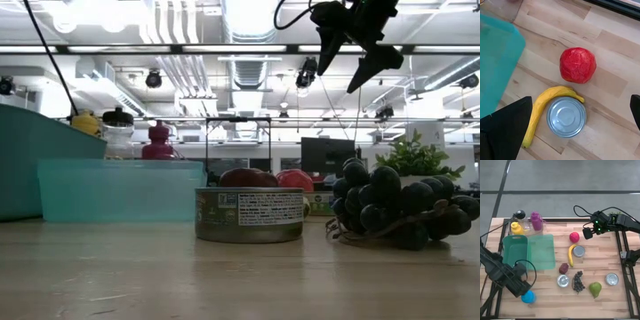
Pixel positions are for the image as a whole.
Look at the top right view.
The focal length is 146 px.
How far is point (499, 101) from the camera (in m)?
0.387
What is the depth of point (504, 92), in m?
0.389
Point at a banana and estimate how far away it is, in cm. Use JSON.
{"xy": [537, 107], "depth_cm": 32.3}
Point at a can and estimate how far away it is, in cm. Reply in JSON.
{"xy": [566, 116], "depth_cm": 31.1}
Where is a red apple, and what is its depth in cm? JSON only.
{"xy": [578, 65], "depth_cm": 27.6}
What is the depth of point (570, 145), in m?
0.327
